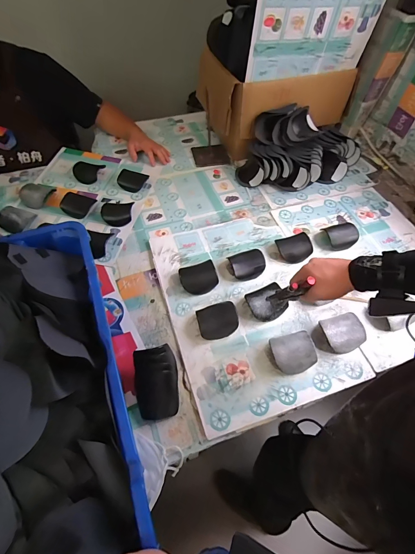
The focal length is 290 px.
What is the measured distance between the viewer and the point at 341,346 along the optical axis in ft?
2.106

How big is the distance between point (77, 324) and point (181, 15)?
1614mm

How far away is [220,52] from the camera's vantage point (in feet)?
3.130

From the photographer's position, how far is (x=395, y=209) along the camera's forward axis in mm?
926

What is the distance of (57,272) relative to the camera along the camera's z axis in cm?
61.1

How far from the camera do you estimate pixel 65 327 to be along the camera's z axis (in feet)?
1.629

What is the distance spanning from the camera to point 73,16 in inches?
57.20

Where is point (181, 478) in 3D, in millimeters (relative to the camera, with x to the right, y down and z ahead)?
(-93, 733, 1053)

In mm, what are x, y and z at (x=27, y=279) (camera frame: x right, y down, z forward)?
(-343, 6, 555)

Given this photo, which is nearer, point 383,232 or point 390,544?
point 390,544

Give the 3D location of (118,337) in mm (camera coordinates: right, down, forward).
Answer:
(-206, 139, 673)

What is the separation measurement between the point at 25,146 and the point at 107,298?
28.80 inches

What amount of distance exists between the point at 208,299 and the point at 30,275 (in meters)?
0.390

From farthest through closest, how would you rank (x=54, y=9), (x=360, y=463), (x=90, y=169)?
(x=54, y=9), (x=90, y=169), (x=360, y=463)

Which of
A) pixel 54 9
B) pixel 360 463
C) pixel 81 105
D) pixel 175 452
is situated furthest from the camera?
pixel 54 9

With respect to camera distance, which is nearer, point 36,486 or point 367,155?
point 36,486

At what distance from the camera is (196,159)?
106.4 cm

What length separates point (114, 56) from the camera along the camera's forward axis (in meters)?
1.678

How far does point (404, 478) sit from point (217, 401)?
321 millimetres

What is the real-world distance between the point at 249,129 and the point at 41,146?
76.0 cm

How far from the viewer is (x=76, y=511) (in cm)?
36.7

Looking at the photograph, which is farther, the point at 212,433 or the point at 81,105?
the point at 81,105

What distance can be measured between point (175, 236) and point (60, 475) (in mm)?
607
